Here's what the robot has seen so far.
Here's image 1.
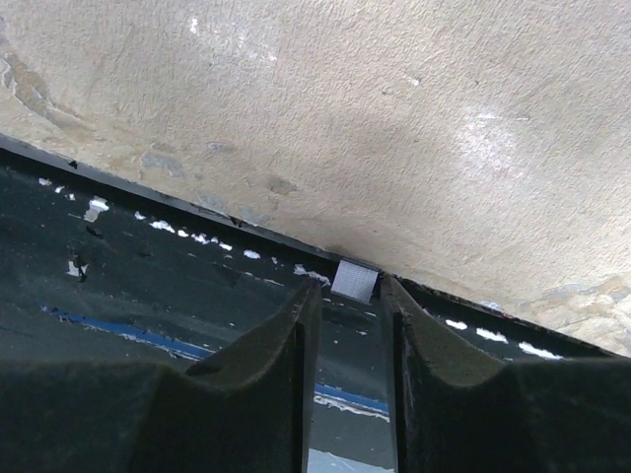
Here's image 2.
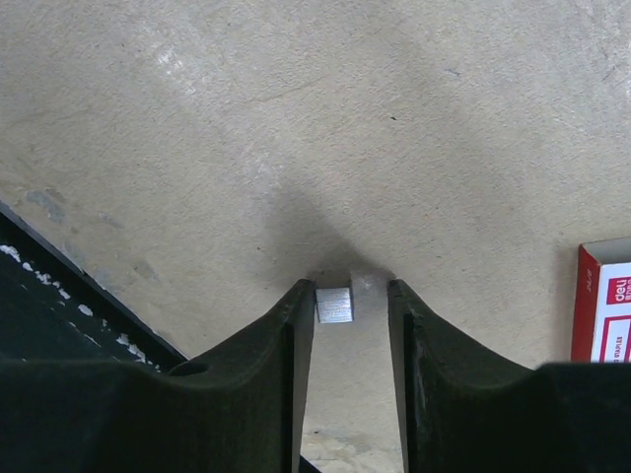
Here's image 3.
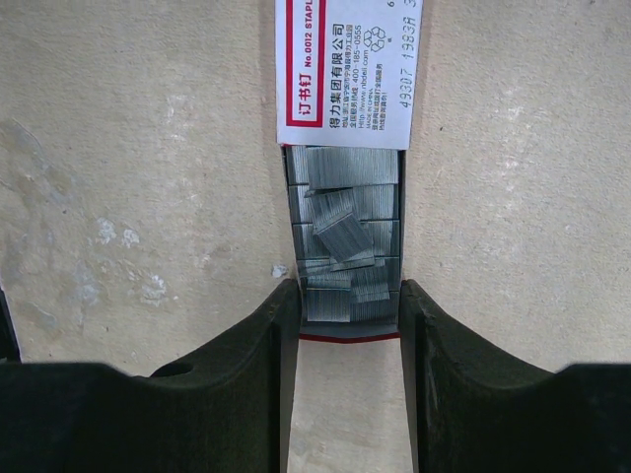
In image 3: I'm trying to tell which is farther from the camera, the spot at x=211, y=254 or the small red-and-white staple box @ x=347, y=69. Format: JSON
{"estimate": "spot at x=211, y=254"}

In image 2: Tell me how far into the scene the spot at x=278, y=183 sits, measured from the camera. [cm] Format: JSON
{"estimate_cm": 14}

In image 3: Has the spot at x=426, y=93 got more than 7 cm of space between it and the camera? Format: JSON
{"estimate": true}

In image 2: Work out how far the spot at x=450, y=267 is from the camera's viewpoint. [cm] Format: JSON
{"estimate_cm": 14}

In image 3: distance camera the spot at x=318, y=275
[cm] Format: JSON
{"estimate_cm": 14}

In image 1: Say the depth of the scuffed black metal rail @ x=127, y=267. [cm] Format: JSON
{"estimate_cm": 16}

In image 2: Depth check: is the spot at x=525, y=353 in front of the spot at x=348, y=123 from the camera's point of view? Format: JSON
{"estimate": false}

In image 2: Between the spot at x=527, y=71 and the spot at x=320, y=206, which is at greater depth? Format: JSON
{"estimate": "spot at x=320, y=206"}

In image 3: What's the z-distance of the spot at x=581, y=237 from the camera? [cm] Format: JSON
{"estimate_cm": 14}

